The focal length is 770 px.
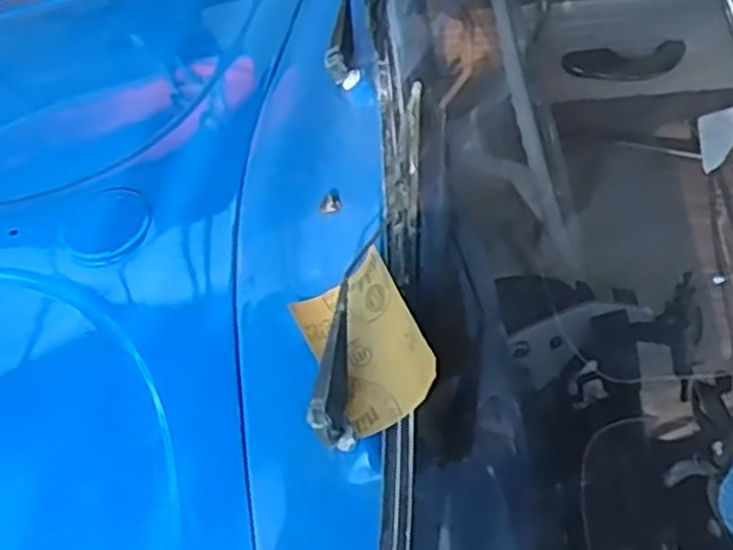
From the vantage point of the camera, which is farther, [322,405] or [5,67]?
[5,67]

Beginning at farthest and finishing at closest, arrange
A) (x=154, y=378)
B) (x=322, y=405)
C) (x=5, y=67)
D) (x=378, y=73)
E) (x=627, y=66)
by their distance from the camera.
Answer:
1. (x=5, y=67)
2. (x=627, y=66)
3. (x=378, y=73)
4. (x=154, y=378)
5. (x=322, y=405)

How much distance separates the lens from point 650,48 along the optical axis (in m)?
1.253

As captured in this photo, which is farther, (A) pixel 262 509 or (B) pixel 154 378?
(B) pixel 154 378

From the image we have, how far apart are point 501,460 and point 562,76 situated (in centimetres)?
66.5

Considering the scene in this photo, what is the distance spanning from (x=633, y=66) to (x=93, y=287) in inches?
37.36

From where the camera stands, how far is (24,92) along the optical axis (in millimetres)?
1665

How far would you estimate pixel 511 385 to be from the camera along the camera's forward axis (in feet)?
3.933

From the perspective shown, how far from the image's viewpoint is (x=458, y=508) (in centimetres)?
112.5

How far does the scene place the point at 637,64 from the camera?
1291mm

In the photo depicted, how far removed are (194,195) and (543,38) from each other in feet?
2.099

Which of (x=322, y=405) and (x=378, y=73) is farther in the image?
(x=378, y=73)

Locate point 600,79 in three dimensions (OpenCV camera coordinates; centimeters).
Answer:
(40.5, -33.8, 133.0)

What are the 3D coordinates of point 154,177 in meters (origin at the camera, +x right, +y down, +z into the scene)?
(-0.271, -0.124, 0.986)

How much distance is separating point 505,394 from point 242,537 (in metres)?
0.653

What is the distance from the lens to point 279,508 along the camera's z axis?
613 mm

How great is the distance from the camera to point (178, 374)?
68.4 cm

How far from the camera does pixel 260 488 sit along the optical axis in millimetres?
620

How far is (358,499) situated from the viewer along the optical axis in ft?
1.989

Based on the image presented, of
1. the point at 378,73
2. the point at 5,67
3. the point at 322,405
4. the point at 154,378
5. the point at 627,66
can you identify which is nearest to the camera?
the point at 322,405

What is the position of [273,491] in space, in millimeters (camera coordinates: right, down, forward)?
(-74, 173, 618)

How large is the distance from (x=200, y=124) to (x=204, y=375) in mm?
482

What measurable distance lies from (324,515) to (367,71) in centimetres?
45.8
